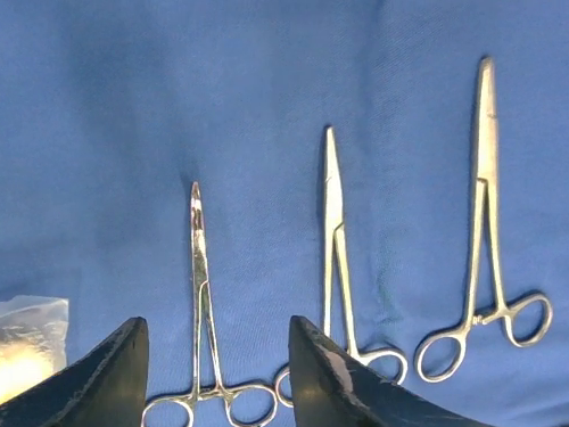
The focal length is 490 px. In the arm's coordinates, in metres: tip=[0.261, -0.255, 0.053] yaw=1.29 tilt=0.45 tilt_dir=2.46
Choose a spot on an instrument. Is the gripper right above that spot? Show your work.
Instrument: pixel (504, 312)
Where the gripper would land: (197, 272)
Error right in the picture ≈ 0.138 m
Error up in the picture ≈ -0.033 m
Picture right, in the arm's axes = (cos(yaw), sin(yaw)) = (cos(1.29), sin(1.29)) = (0.277, 0.961)
Picture up, in the arm's axes = (-sin(yaw), cos(yaw)) = (-0.961, 0.277)
Move = error right × picture right + error up × picture up = 0.138 × (0.277, 0.961) + (-0.033) × (-0.961, 0.277) = (0.070, 0.123) m
Goal = tip + move = (0.261, -0.255) + (0.070, 0.123) = (0.331, -0.132) m
Distance to move = √(0.070² + 0.123²) = 0.142 m
Lined up (within 0.02 m)? 0.142 ≥ 0.02, so no
